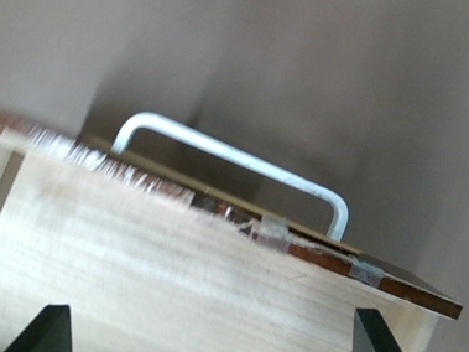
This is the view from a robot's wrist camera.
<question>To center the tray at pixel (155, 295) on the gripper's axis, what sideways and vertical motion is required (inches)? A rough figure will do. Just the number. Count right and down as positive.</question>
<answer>-2, 3</answer>
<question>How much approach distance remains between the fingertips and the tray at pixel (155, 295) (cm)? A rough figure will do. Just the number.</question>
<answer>18</answer>
